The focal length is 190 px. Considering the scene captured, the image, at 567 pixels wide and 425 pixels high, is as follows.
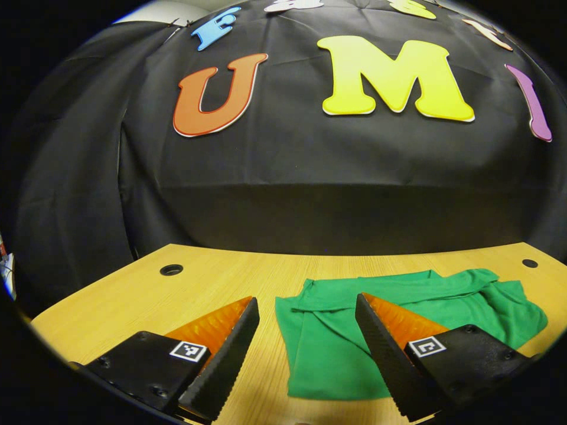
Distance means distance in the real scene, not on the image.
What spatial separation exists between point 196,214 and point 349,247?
38.2 cm

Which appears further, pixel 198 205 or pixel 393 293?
pixel 198 205

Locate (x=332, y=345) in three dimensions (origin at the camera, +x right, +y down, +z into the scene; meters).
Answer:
(0.046, 0.166, 0.155)

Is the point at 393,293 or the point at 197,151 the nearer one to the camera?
the point at 393,293

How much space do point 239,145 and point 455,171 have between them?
463 millimetres

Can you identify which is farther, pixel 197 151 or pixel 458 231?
pixel 197 151

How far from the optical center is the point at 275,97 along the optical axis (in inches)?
13.92

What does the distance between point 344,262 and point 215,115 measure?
0.50 m

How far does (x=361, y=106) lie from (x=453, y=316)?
445mm

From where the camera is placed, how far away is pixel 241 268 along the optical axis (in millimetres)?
352

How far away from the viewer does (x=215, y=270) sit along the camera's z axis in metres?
0.34

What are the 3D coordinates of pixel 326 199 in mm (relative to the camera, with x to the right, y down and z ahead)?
(81, -29, 347)

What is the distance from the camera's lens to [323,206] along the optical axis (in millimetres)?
352

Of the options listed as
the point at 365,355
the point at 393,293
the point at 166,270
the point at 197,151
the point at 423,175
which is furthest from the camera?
the point at 197,151

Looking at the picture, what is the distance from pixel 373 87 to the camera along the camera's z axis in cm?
29.2

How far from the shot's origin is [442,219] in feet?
0.91

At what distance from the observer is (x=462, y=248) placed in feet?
0.94

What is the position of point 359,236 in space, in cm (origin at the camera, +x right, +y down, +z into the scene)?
(14.7, 5.3, 34.5)

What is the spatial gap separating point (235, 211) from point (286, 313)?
0.28 meters

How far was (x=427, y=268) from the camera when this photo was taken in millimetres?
266

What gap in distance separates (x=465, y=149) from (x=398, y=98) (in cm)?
18.5

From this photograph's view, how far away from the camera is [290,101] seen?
1.128 ft

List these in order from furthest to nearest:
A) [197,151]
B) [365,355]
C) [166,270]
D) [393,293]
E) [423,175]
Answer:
[197,151] > [166,270] > [423,175] > [393,293] > [365,355]
